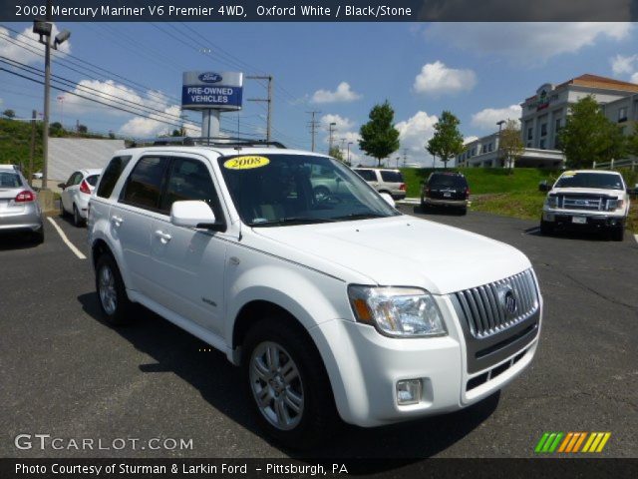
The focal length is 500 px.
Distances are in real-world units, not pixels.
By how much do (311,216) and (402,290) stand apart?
4.30ft

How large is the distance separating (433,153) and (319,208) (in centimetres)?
5389

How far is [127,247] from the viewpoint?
4730 millimetres

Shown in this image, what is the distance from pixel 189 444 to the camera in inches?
121

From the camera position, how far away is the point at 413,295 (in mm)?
2578

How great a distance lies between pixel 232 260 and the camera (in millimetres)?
3309

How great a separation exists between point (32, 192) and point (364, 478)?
1022 centimetres

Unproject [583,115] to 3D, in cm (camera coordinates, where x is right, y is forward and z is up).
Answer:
(2302, 4350, 1080)

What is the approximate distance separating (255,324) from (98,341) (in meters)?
2.46

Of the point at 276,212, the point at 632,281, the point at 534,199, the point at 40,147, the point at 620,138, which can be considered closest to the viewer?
the point at 276,212

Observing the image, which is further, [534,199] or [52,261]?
[534,199]

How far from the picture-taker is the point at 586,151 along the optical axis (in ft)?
140

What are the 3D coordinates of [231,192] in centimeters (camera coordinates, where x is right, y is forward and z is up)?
(-63, 362, 34)

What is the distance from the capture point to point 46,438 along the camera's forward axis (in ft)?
10.2

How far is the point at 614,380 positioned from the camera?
406cm

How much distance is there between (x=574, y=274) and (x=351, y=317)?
7.11 metres

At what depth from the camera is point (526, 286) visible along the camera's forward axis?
3203 millimetres

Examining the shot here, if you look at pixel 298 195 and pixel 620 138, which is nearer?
pixel 298 195

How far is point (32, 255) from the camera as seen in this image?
9328 millimetres

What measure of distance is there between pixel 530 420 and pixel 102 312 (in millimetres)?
4322

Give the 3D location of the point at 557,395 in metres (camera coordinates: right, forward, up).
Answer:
(1.80, 3.77, -1.18)

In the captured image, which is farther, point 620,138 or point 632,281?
point 620,138

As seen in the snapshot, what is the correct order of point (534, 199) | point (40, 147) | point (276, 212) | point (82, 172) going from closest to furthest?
point (276, 212) → point (82, 172) → point (534, 199) → point (40, 147)
